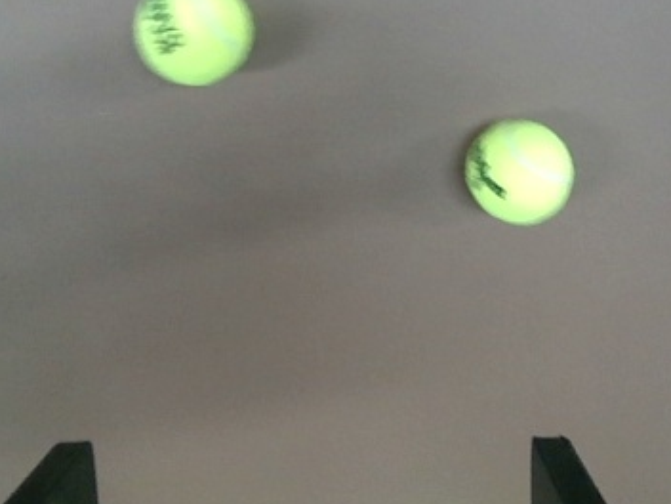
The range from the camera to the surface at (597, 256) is fifty-five centimetres.
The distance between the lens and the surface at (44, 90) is fifty-one centimetres.
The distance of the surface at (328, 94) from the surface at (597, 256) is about twenty-three centimetres.
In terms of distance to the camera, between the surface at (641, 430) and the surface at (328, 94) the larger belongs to the surface at (641, 430).
